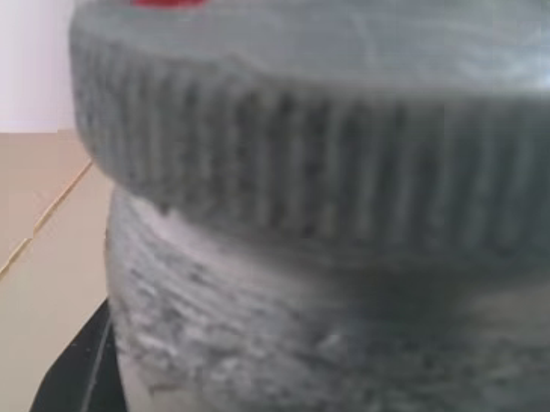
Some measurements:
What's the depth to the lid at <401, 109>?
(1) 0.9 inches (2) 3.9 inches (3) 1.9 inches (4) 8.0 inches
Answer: (3)
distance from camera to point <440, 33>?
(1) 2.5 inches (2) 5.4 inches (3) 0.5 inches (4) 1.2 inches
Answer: (1)
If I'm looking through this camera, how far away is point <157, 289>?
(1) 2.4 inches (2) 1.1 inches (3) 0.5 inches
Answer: (1)
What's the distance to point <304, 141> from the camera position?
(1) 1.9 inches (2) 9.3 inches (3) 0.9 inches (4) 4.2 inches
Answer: (1)
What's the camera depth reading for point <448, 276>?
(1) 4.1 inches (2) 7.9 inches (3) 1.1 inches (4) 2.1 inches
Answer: (4)
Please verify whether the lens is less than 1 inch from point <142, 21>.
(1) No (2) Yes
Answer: (1)
